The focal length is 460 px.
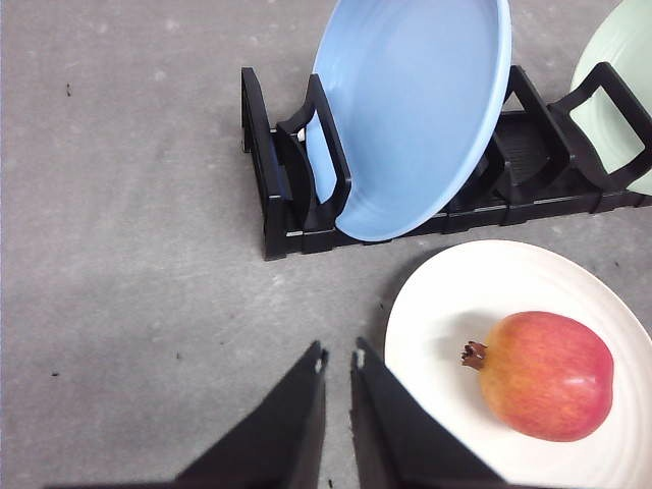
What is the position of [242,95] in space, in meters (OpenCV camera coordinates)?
(-0.075, -0.115, 0.359)

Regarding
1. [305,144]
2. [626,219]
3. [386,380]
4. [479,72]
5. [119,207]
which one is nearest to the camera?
[386,380]

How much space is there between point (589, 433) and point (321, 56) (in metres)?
0.328

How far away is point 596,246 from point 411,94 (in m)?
0.224

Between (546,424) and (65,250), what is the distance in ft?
1.099

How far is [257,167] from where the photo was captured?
369mm

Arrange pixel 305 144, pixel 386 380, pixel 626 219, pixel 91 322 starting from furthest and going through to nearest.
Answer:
pixel 626 219, pixel 305 144, pixel 91 322, pixel 386 380

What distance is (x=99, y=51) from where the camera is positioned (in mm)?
439

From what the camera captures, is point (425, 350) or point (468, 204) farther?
point (468, 204)

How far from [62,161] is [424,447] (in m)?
0.388

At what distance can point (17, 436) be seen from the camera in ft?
0.882

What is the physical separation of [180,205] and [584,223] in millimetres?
352

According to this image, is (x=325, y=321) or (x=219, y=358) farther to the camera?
(x=325, y=321)

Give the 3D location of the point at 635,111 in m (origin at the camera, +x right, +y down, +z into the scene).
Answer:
(0.251, -0.112, 0.394)

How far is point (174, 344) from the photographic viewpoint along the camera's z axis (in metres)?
0.310

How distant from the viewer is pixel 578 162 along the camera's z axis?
16.77 inches

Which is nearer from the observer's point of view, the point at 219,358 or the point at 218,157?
the point at 219,358

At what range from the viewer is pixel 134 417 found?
0.284 metres

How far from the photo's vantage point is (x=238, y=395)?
300 millimetres

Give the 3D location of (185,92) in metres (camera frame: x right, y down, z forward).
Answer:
(-0.142, -0.140, 0.430)

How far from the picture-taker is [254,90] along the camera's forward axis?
1.106 ft

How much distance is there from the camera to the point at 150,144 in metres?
0.393

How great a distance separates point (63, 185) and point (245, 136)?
0.475 feet
